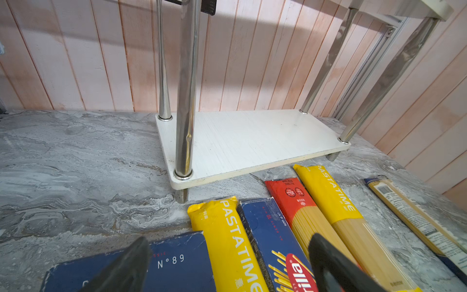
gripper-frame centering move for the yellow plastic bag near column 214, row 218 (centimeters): 1.9 to the left / 11.3 down
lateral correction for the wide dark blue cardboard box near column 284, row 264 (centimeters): 7.6 to the right
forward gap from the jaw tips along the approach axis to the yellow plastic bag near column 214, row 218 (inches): 4.8
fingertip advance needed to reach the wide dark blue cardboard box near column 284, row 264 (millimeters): 69
